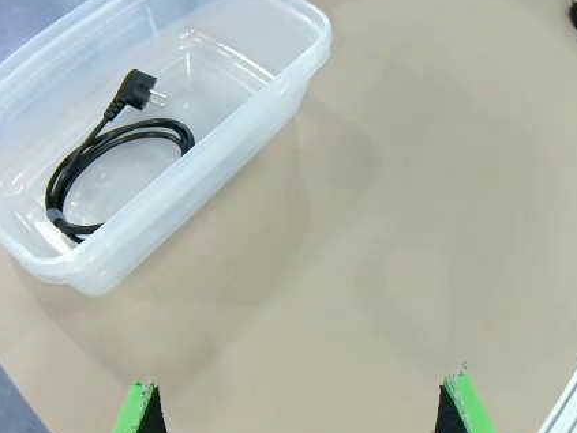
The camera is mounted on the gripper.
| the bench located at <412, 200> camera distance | 18.9 in |
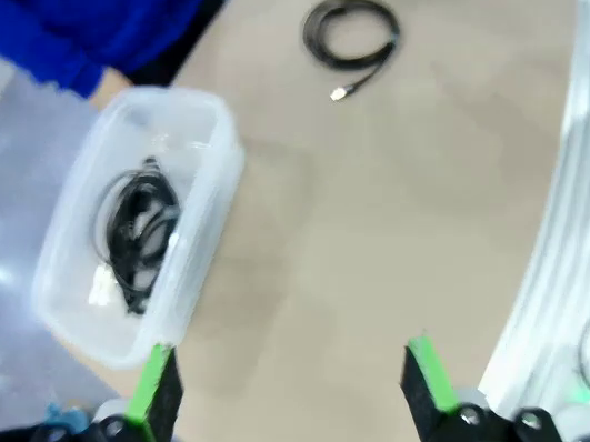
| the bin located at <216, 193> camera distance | 19.0 in |
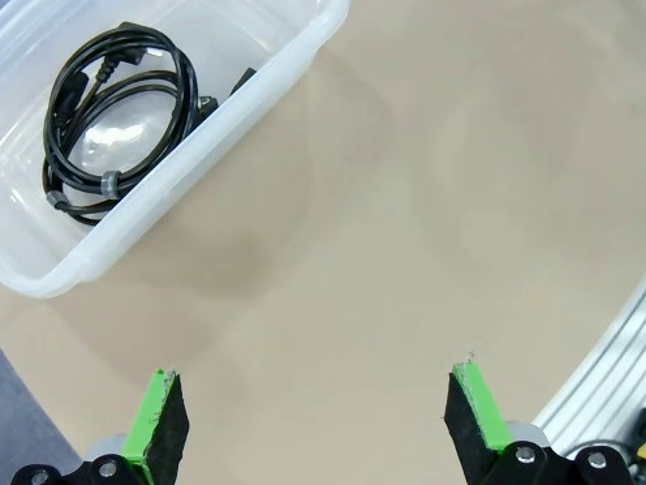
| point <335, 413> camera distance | 14.8 in |
